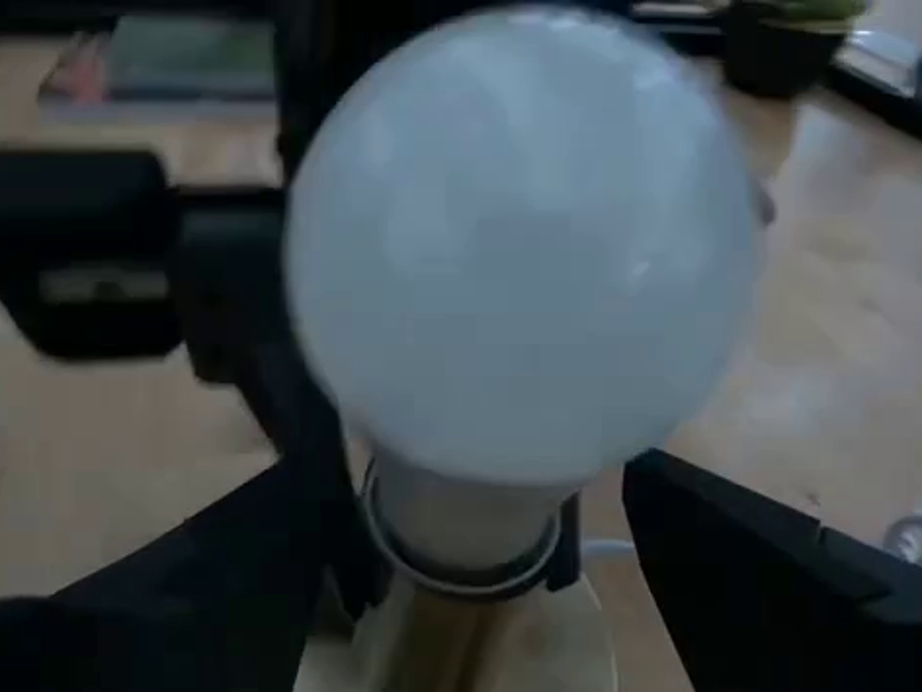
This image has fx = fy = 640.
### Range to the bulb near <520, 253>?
The distance between the lens and the bulb near <520, 253> is 2.2 inches.

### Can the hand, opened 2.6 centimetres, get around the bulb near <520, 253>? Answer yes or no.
no

